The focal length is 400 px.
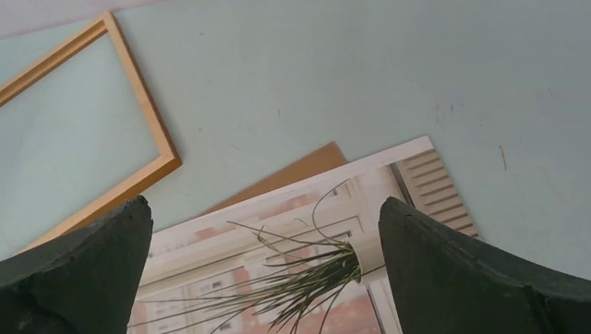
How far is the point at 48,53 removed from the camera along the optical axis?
626 millimetres

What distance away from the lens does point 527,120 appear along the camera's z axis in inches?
15.57

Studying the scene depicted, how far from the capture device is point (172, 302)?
0.413 m

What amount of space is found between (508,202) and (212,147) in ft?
1.049

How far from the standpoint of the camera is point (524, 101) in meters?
0.404

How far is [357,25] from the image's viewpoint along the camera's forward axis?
19.64 inches

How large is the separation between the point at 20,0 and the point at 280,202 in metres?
0.579

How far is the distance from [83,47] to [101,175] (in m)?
0.260

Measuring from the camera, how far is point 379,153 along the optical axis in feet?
1.376

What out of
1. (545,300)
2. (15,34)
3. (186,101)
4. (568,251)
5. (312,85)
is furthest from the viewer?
(15,34)

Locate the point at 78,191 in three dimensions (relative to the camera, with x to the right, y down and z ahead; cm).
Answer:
(-29.2, 3.3, 51.2)

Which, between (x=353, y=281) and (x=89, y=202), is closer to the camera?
(x=353, y=281)

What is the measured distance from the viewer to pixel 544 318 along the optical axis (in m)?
0.064

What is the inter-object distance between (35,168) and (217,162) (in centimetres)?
29.7

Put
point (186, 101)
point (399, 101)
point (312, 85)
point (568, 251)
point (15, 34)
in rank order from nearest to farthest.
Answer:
point (568, 251)
point (399, 101)
point (312, 85)
point (186, 101)
point (15, 34)

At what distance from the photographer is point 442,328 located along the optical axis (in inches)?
3.90

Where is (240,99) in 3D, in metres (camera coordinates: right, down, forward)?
(-0.071, -0.086, 0.502)

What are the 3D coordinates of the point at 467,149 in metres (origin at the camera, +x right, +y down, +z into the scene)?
(0.167, -0.017, 0.399)

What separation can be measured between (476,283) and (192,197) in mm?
411

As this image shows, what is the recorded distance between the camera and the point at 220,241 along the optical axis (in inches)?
16.81

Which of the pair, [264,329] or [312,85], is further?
[312,85]

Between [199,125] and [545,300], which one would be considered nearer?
[545,300]

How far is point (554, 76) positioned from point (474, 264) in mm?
398
